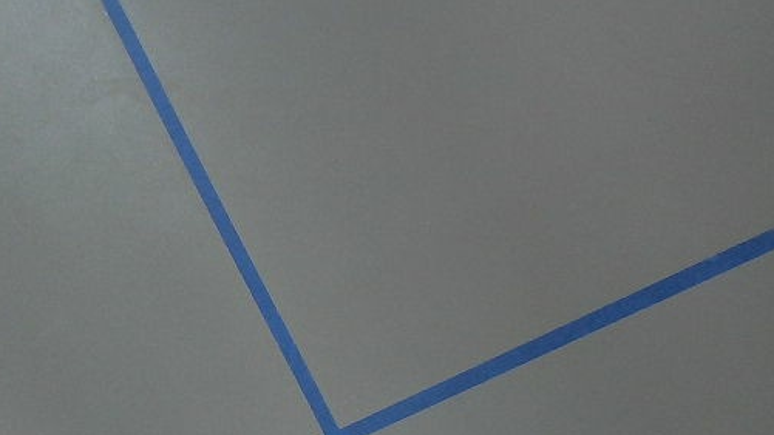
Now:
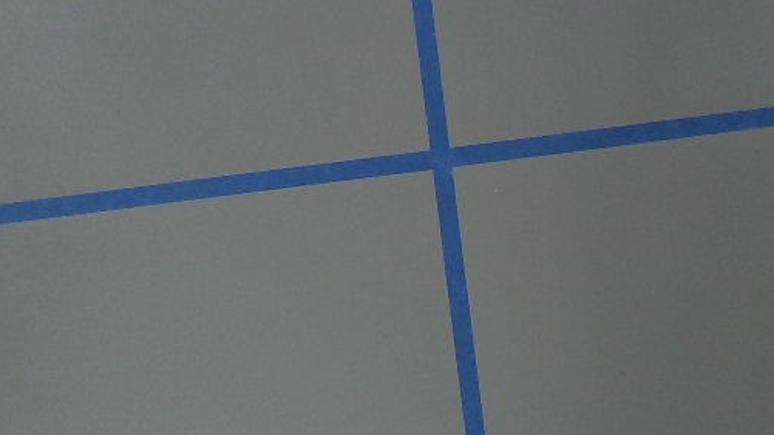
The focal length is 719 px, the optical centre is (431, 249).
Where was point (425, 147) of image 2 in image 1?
[319, 434]
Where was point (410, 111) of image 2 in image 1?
[299, 410]
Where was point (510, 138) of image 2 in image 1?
[384, 406]
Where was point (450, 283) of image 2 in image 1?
out of view
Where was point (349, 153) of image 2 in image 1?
out of view
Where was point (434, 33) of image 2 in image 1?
[294, 341]
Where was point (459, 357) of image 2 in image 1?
out of view
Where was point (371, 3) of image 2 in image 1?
[240, 335]
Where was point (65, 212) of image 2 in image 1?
out of view
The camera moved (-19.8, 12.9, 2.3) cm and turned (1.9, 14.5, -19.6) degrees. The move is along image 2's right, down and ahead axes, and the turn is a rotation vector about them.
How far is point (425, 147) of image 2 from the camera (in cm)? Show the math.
In image 1: (319, 434)
Lens distortion: small
With the camera's turn undone = (319, 434) rotated by (-1.9, -14.5, 19.6) degrees = (54, 391)
Shift in x = 54 - 425 = -371 px
Pixels from centre = 54 - 431 = -377 px
Depth = (focal length * move right - pixels from centre * move ahead) / shift = (719 * (-19.8) - (-377) * 2.3) / (-371) = (-14236.2 - (-867.1)) / (-371) = -13369.1 / (-371) = 36.0 cm
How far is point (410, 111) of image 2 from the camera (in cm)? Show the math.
In image 1: (299, 410)
Lens distortion: small
With the camera's turn undone = (299, 410) rotated by (-1.9, -14.5, 19.6) degrees = (41, 359)
Shift in x = 41 - 410 = -369 px
Pixels from centre = 41 - 431 = -390 px
Depth = (focal length * move right - pixels from centre * move ahead) / shift = (719 * (-19.8) - (-390) * 2.3) / (-369) = (-14236.2 - (-897)) / (-369) = -13339.2 / (-369) = 36.1 cm
